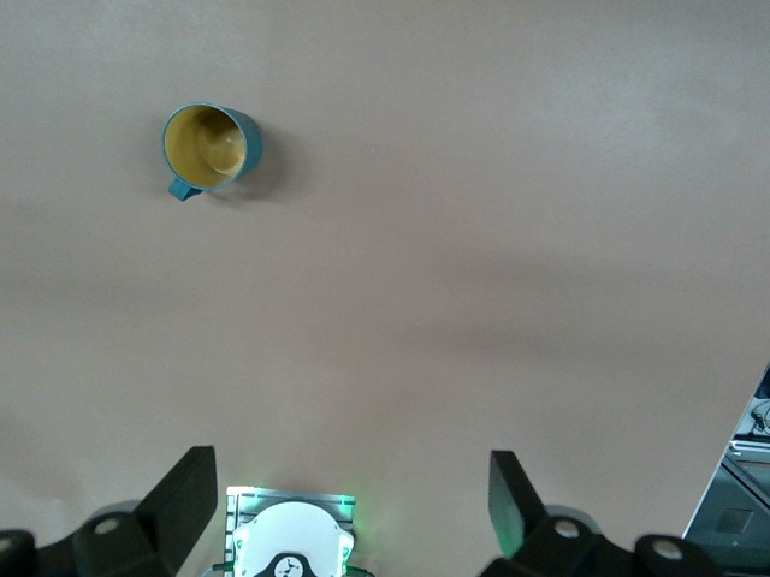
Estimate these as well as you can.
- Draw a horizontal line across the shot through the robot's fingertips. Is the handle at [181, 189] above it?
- Yes.
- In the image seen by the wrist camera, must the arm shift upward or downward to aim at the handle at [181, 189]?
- In the picture, up.
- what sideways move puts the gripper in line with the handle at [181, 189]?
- Approximately 20.3 cm left.
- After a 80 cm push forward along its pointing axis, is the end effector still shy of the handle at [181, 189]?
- No
